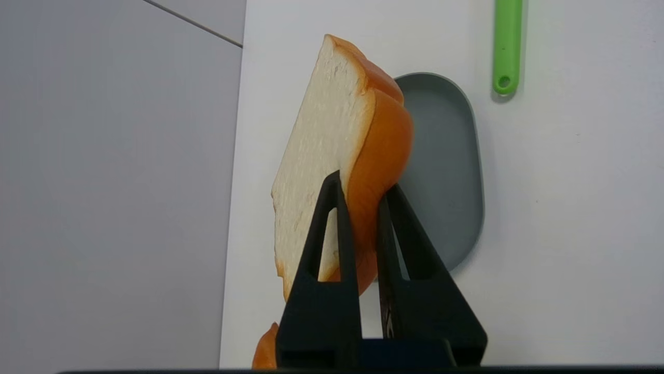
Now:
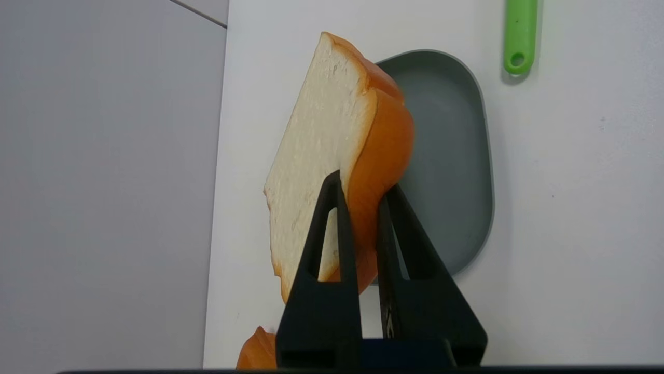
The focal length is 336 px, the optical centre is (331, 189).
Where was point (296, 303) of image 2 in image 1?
on the gripper
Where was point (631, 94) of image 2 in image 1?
[601, 113]
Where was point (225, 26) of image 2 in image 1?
[241, 45]
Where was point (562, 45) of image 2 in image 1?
[542, 69]
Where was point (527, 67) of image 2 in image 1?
[513, 88]
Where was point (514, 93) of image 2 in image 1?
[503, 111]
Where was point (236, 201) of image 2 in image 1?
[250, 209]
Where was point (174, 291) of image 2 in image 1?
[192, 293]
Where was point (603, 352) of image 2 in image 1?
[580, 341]
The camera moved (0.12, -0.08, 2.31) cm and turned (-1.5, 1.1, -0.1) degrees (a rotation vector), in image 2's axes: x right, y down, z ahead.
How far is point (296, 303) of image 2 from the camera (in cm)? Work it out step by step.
Same point in image 1: it moves with the camera, so can't triangulate
Estimated depth ≈ 9.3 cm
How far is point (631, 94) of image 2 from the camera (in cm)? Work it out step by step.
Same point in image 1: (601, 113)
Lens distortion: small
Without the rotation = (601, 113) rotated by (1.5, -1.1, 0.1) degrees = (592, 105)
Shift in x = 592 - 631 = -39 px
Pixels from centre = 592 - 331 = 261 px
Depth = (focal length × move right - pixels from centre × move ahead) / shift = (336 × 0.12 - 261 × 2.31) / (-39) = (40.32 - 602.91) / (-39) = -562.59 / (-39) = 14.4 cm
